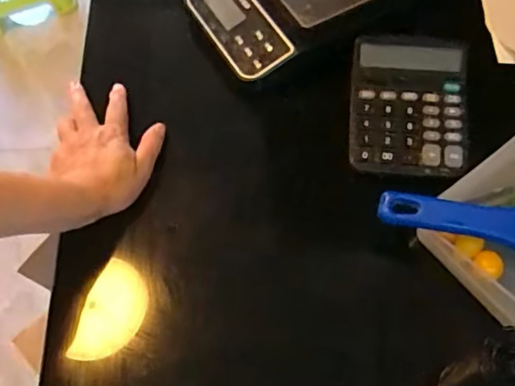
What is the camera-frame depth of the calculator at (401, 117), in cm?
53.3
